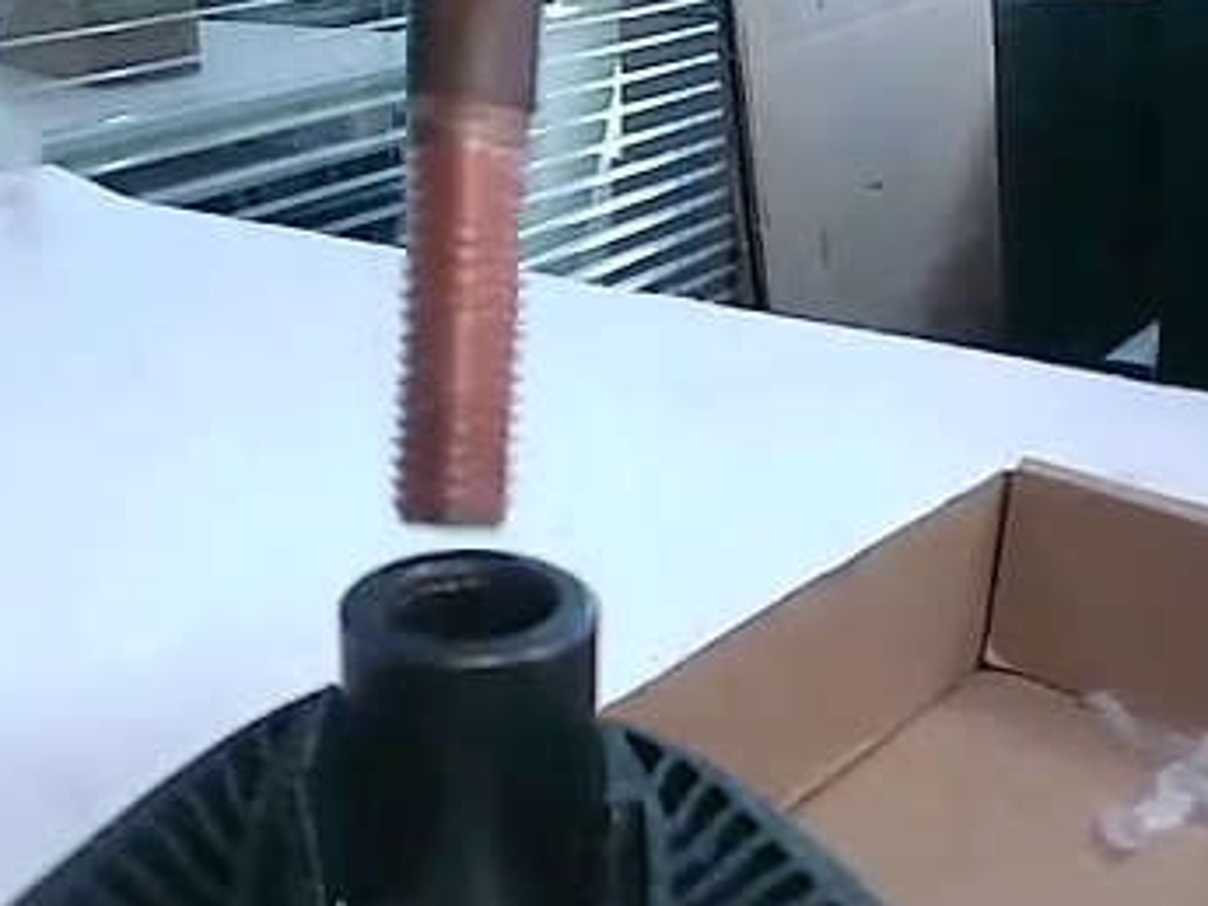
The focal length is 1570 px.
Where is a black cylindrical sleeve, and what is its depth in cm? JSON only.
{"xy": [463, 669], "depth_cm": 10.6}
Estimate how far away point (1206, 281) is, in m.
0.614
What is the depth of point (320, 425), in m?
0.437
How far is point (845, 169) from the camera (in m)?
1.033
